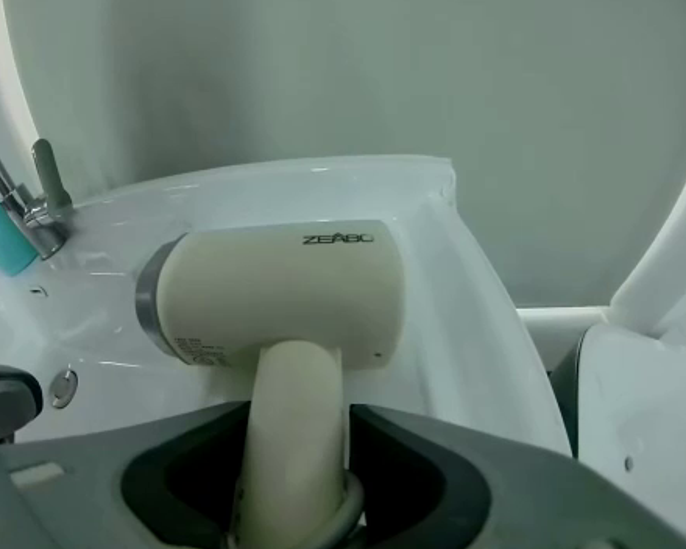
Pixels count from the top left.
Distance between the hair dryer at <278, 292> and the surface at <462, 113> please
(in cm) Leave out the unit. 36.7
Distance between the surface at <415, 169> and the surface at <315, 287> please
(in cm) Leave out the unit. 16.9
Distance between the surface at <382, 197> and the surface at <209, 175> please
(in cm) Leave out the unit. 16.9
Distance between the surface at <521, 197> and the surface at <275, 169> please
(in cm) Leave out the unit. 41.3
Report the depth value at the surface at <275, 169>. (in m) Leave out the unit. 0.200
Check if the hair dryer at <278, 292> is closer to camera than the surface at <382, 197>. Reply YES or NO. YES.
